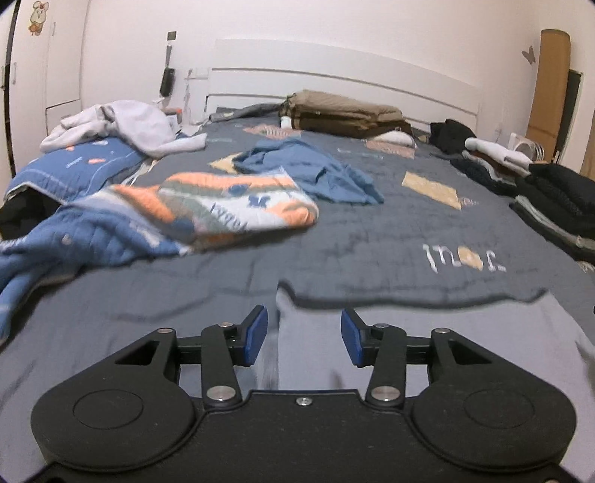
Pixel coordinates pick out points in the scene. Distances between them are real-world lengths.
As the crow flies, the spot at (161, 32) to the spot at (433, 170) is 1.828 m.
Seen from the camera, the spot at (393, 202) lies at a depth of 0.633 m.
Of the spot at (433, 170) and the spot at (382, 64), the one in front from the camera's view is the spot at (433, 170).
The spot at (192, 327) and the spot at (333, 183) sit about 0.466 m from each other.
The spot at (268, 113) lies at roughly 1.405 m from the camera.
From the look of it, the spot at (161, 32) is 1.291 m from the camera.
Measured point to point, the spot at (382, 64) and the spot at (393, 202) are 1.246 m apart.
